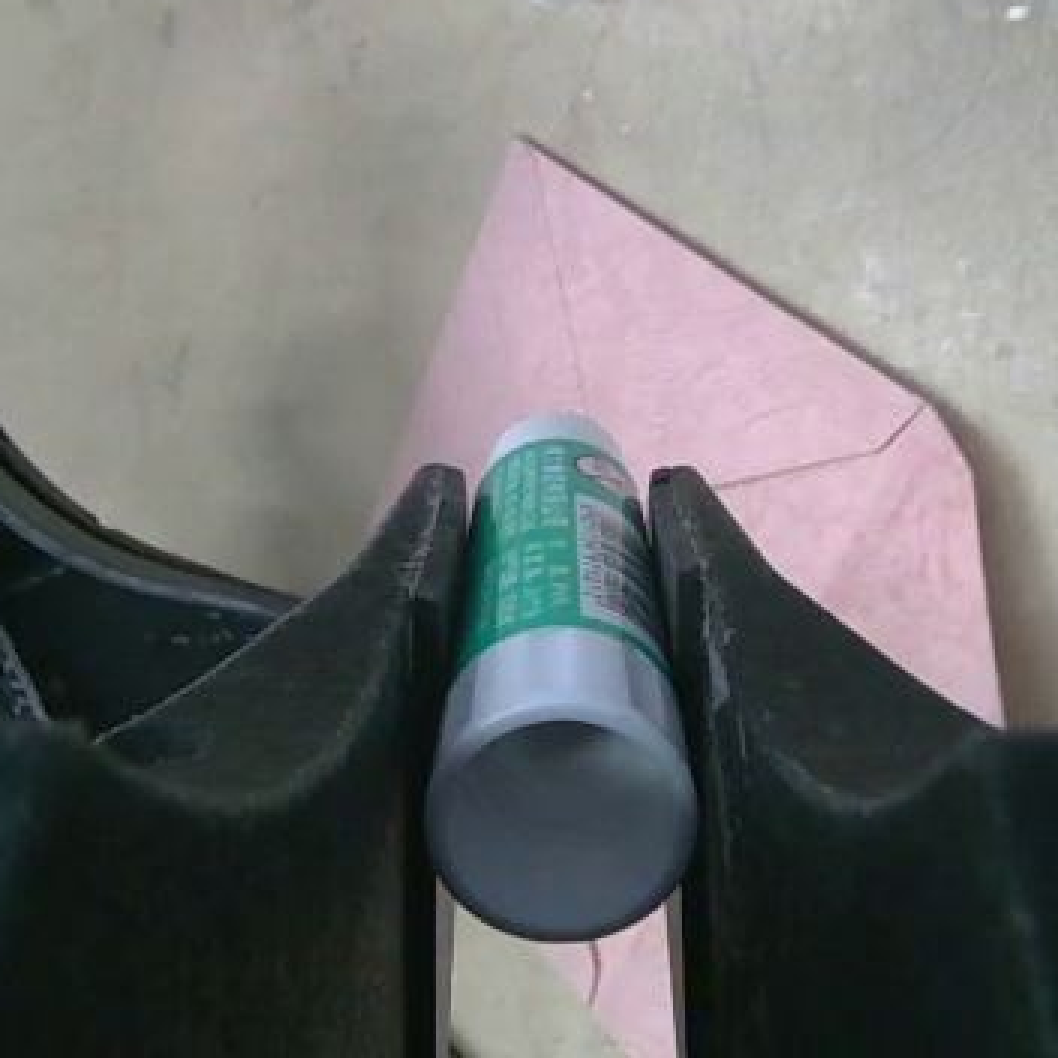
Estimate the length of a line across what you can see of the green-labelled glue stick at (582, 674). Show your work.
Physical size ~ 1.7 cm
Endpoints: (446, 699), (665, 659)
Size in the image = sqrt((665 - 446)**2 + (699 - 659)**2) = 223 px
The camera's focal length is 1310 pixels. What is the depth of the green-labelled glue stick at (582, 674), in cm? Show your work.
Depth = focal length * physical size / size in the image = 1310 * 1.7 / 223 = 10.0 cm
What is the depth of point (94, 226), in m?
0.400
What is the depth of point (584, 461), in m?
0.141
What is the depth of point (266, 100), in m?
0.344
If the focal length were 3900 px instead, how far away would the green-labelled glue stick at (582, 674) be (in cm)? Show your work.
Depth = focal length * physical size / size in the image = 3900 * 1.7 / 223 = 29.7 cm
